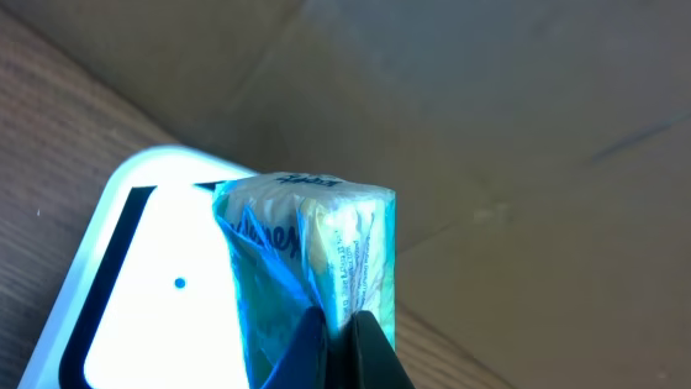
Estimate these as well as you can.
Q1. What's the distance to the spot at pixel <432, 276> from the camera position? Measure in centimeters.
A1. 28.0 centimeters.

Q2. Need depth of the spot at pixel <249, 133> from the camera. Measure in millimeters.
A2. 240 millimeters.

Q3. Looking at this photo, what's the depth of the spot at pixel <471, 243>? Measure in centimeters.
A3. 24.6 centimeters.

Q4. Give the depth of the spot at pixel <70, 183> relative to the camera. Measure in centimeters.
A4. 20.4 centimeters.

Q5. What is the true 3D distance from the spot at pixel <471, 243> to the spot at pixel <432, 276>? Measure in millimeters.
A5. 46 millimeters.

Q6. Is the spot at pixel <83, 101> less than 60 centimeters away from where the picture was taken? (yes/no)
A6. Yes.

